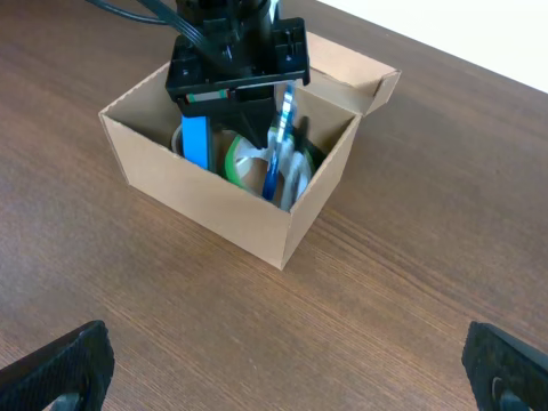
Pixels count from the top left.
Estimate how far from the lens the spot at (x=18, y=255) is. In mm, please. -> 357 millimetres
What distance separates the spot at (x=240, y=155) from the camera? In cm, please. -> 35.5 centimetres
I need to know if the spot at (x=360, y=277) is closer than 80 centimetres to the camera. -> yes
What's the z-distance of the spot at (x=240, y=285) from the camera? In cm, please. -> 35.1 centimetres
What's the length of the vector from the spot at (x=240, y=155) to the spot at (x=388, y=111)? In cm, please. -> 25.2 centimetres
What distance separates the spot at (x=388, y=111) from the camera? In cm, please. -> 49.9 centimetres
